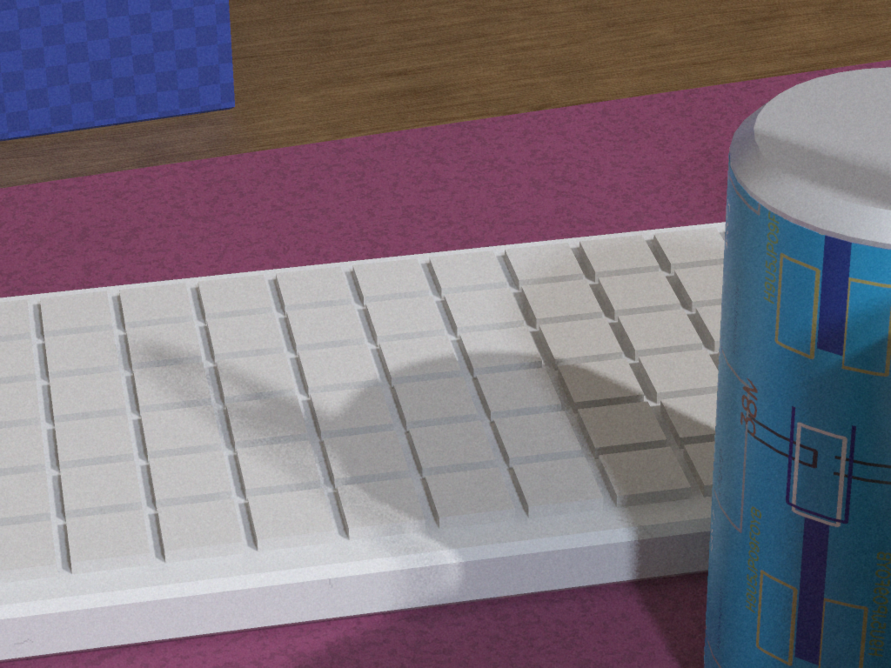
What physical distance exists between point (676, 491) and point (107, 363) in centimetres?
13.7

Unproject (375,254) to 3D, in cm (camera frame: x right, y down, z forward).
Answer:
(-1.8, -2.1, 66.0)

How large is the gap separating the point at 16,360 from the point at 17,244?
90mm

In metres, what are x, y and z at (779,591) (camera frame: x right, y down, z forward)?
(0.060, 0.047, 0.459)

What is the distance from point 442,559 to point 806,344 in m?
0.117

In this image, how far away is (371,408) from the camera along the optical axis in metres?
0.562

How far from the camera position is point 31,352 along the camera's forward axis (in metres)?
0.585

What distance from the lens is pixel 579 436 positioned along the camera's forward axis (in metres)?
0.557

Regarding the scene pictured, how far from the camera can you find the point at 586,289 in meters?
0.608

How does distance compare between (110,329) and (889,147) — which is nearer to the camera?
(889,147)

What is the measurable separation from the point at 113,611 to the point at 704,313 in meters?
0.166

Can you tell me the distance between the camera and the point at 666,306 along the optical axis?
601 mm

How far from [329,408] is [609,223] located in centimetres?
13.8

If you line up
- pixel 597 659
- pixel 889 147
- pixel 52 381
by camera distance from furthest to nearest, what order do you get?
pixel 52 381 → pixel 597 659 → pixel 889 147

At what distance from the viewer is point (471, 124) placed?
72.6cm

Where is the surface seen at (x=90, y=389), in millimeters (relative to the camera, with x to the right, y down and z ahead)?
(-80, 12, 571)

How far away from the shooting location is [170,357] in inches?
22.94

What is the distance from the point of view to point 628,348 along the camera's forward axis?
589 mm

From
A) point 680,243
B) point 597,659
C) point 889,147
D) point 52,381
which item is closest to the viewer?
point 889,147

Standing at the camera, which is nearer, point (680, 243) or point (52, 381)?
point (52, 381)

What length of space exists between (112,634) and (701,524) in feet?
0.406

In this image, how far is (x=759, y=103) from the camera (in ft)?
2.413

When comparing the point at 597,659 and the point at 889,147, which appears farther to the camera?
the point at 597,659
